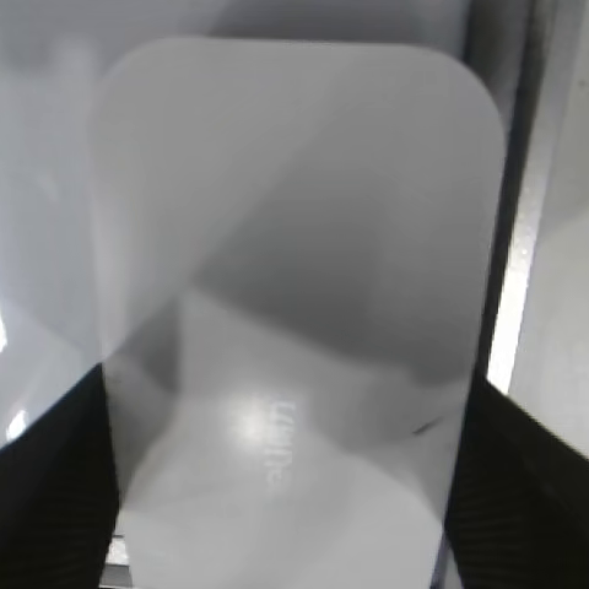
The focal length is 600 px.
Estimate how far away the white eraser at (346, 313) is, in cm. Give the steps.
Physical span ≈ 6.1 cm
Edge pixels: (108, 313), (480, 313)
Span in the image = 480 − 108 = 372 px
Depth = focal length × physical span ÷ span in the image = 600 × 6.1 ÷ 372 = 9.8 cm
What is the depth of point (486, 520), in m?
0.089
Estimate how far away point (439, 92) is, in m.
0.087
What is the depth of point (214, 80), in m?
0.089
